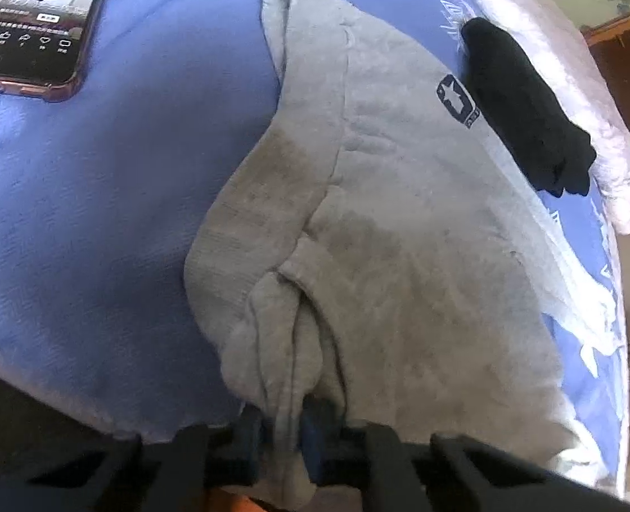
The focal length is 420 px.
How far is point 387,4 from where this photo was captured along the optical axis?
41.0 centimetres

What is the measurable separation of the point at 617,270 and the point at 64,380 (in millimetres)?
1216

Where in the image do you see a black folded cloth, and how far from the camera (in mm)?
(529, 107), 472 mm

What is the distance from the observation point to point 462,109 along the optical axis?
351 millimetres

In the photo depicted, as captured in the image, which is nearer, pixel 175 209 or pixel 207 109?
pixel 175 209

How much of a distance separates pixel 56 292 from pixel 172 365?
0.053m

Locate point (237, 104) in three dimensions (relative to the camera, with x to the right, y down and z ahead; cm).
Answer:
(-4.0, -8.1, 21.0)

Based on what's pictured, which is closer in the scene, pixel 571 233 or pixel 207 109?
pixel 207 109

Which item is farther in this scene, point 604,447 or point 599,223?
point 599,223

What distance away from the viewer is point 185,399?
15.1cm

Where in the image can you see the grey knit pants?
[388, 259]

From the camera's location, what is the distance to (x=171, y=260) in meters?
0.159

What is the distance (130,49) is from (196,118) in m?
0.052

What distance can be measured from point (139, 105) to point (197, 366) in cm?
11.8

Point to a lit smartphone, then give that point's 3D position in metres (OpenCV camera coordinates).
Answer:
(23, 5), at (-0.131, -0.124, 0.134)

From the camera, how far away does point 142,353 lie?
0.144 metres

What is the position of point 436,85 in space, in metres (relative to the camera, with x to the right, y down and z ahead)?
(0.103, -0.146, 0.326)

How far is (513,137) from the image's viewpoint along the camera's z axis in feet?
1.562

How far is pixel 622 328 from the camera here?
0.801 meters

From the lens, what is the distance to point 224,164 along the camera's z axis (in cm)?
19.1
